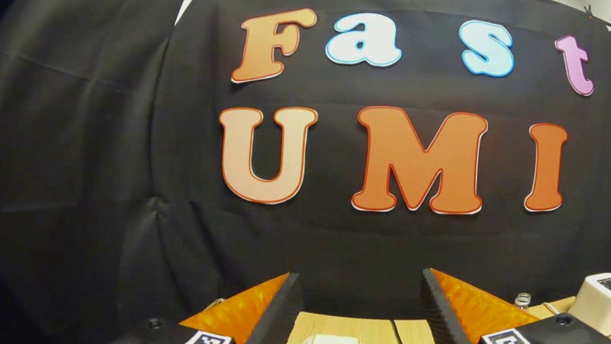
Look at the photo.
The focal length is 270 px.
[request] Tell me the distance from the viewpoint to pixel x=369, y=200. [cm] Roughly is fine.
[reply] 68
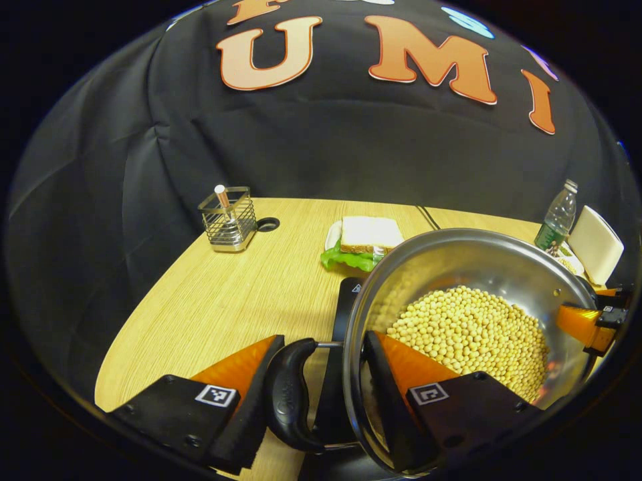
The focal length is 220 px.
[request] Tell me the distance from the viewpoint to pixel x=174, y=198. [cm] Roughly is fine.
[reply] 58
